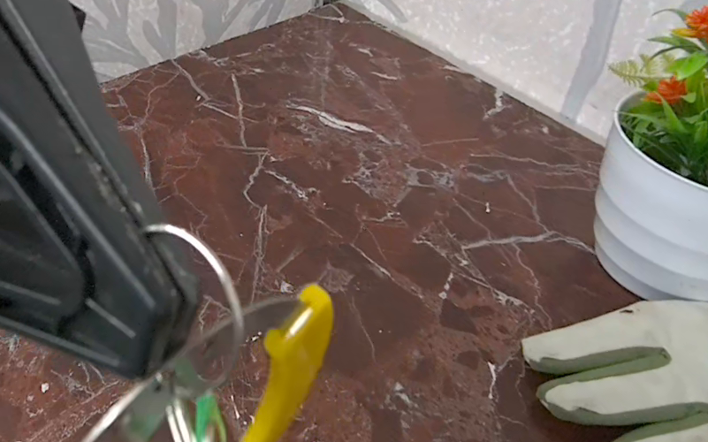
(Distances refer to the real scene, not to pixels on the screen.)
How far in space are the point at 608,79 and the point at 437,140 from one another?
18.2cm

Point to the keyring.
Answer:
(286, 371)

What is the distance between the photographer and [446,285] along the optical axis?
514 mm

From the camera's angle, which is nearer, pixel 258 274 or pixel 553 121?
pixel 258 274

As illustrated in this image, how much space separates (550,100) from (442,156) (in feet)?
0.59

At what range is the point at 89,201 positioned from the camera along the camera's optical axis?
7.9 cm

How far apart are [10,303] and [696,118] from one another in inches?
17.10

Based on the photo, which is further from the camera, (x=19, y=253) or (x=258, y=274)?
(x=258, y=274)

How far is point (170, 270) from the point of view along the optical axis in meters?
0.09

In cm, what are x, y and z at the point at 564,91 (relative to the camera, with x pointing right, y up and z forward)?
(21.6, 13.7, 72.3)

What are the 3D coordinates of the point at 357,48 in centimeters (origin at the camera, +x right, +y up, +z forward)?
(-0.1, 21.0, 77.9)

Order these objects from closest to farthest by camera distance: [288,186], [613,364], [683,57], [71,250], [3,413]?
[71,250] < [3,413] < [683,57] < [613,364] < [288,186]

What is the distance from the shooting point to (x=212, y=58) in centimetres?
73.3

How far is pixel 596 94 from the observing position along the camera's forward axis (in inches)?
27.57

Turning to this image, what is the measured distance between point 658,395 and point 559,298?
0.307 feet

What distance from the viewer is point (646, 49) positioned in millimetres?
646

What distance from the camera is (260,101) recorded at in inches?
26.48

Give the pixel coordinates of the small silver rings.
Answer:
(180, 429)

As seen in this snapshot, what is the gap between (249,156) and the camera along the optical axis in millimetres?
602
